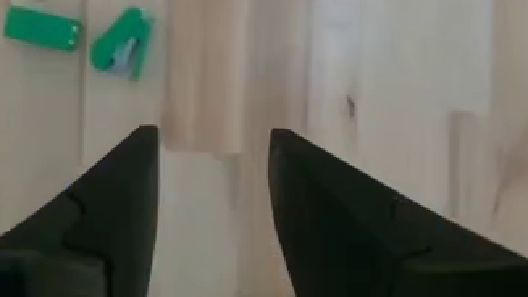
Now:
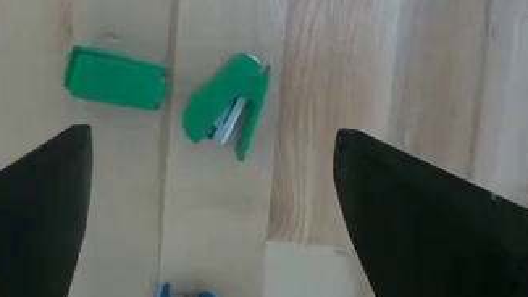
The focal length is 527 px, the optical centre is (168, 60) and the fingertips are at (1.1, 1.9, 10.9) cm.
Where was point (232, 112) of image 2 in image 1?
[125, 48]
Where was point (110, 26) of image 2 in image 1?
out of view
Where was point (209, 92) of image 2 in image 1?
[110, 35]
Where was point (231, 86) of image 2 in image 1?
[125, 29]
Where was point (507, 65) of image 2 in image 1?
[326, 11]
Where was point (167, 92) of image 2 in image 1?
[80, 37]
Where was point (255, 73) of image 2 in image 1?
[142, 19]
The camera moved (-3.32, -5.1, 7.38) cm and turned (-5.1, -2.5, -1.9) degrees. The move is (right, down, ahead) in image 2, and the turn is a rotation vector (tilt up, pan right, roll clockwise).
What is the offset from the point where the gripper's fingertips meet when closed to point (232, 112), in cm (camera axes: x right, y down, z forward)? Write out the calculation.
Same point in image 1: (125, 48)
Lens distortion: small
Without the rotation = (125, 48) rotated by (5.1, 2.5, 1.9) degrees = (149, 0)
Parallax in y = 0 - 112 = -112 px
Pixels from centre = 0 - 60 = -60 px
Depth = (focal length · move down - pixels from centre · move ahead) / parallax = (527 · (-5.1) - (-60) · 7.38) / (-112) = (-2687.7 - (-442.8)) / (-112) = -2244.9 / (-112) = 20.0 cm
Right of the camera = (x - centre x) · depth / focal length = (232 - 168) · 20.0 / 527 = 2.4 cm
Down from the camera = (y - centre y) · depth / focal length = (112 - 60) · 20.0 / 527 = 2.0 cm
Offset = (right, down, depth) - fingertips = (2.4, 2.0, 20.0) - (1.1, 1.9, 10.9) = (1.3, 0.1, 9.1) cm
Between the fingers? no
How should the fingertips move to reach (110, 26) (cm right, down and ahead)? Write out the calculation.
Same point in image 1: out of view, so can't triangulate
Estimated depth ≈ 21.6 cm
Right of the camera = (x - centre x) · depth / focal length = (110 - 168) · 21.6 / 527 = -2.4 cm
Down from the camera = (y - centre y) · depth / focal length = (26 - 60) · 21.6 / 527 = -1.4 cm
Offset = (right, down, depth) - fingertips = (-2.4, -1.4, 21.6) - (1.1, 1.9, 10.9) = (-3.5, -3.3, 10.7) cm
Between the fingers? no
